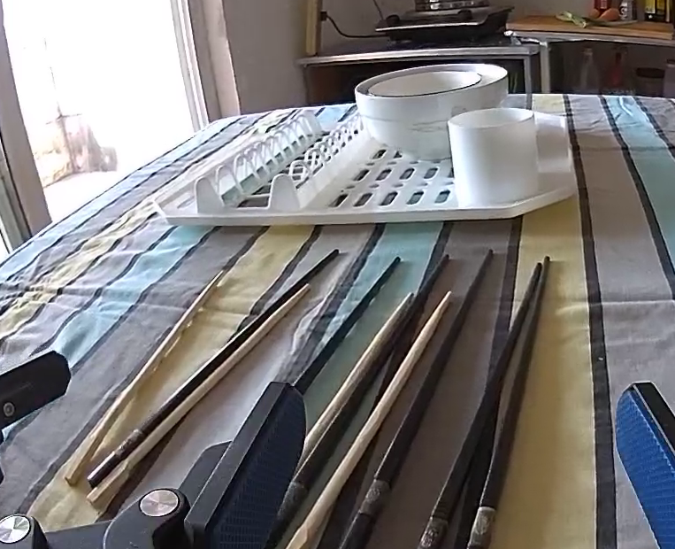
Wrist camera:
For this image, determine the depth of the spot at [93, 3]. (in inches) 104.4 inches
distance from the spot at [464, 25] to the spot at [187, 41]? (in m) 0.761 meters
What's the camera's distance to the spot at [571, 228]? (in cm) 36.5 centimeters
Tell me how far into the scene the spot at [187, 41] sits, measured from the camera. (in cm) 138.0 centimeters
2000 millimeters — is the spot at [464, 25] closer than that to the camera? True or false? true
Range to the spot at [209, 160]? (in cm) 68.7 centimeters
